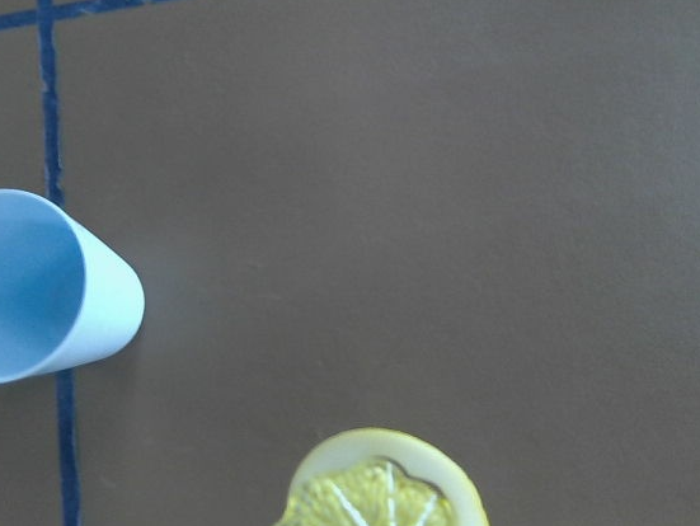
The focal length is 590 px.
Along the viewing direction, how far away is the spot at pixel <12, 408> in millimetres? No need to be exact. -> 301 mm
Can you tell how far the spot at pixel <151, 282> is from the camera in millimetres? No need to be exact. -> 309 mm
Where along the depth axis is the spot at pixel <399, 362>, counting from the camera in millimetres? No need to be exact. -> 296 mm
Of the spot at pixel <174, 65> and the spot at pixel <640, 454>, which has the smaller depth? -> The spot at pixel <640, 454>
